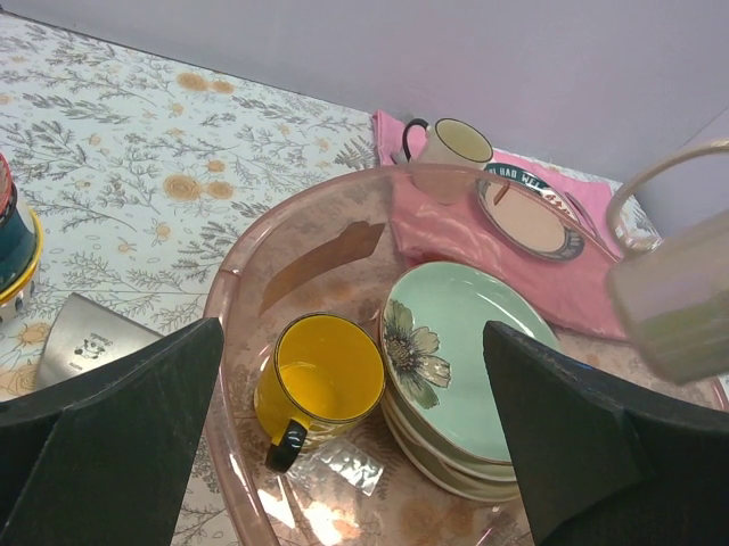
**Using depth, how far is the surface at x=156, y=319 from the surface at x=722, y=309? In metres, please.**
approx. 0.401 metres

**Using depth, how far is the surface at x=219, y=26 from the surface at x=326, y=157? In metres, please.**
approx. 0.237 metres

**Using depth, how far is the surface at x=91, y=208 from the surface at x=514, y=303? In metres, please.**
approx. 0.433 metres

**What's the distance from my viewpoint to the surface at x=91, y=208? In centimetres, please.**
approx. 43.3 centimetres

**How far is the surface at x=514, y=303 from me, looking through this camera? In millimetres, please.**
approx. 460 millimetres

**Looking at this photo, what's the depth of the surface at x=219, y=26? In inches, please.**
approx. 24.2 inches

